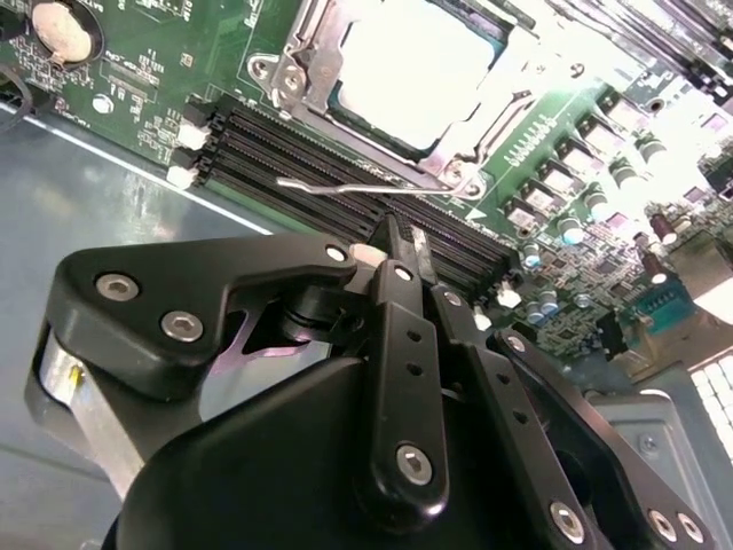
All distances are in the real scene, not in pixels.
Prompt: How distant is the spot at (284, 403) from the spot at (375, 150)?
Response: 12.9 cm

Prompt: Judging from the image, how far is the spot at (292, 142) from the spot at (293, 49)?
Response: 3.7 cm

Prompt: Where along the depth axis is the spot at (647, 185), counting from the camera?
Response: 17.8 cm

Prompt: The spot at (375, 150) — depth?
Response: 18.1 cm

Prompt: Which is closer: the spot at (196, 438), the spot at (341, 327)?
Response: The spot at (196, 438)

